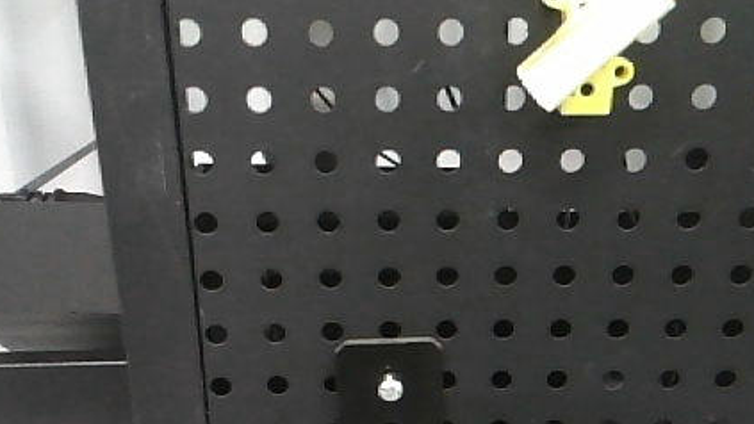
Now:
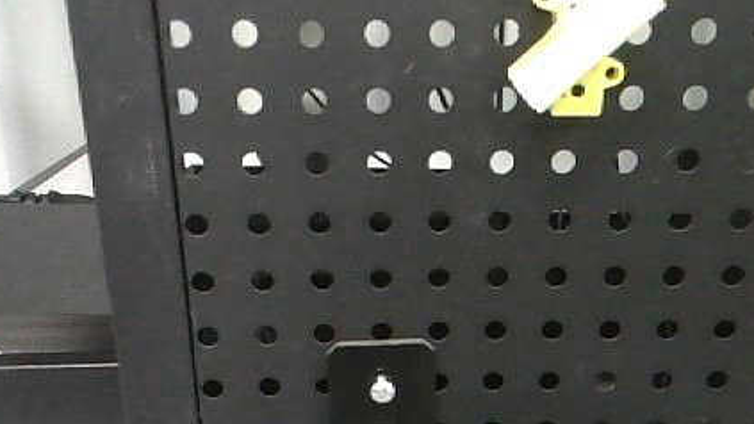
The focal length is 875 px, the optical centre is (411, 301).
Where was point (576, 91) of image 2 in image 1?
[585, 90]
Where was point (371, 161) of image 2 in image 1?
[380, 160]
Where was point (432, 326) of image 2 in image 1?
[440, 325]
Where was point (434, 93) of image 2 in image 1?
[442, 92]
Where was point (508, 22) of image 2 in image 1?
[517, 21]
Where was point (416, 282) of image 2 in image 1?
[424, 280]
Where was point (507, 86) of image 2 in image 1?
[514, 85]
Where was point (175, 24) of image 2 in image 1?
[185, 22]
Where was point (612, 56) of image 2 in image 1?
[621, 54]
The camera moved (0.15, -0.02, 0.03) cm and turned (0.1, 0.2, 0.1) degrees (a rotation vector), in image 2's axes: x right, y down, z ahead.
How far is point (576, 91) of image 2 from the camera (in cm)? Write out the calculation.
Match in image 1: (585, 90)
Lens distortion: small
Without the rotation = (585, 90) rotated by (-0.1, -0.2, -0.1) degrees = (581, 91)
Shift in x = 581 − 576 = 5 px, too small to triangulate
Depth ≈ 21.6 cm
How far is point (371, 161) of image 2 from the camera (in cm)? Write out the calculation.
Match in image 1: (380, 160)
Lens distortion: small
Without the rotation = (380, 160) rotated by (-0.1, -0.2, -0.1) degrees = (377, 162)
Shift in x = 377 − 371 = 6 px, too small to triangulate
Depth ≈ 22.9 cm
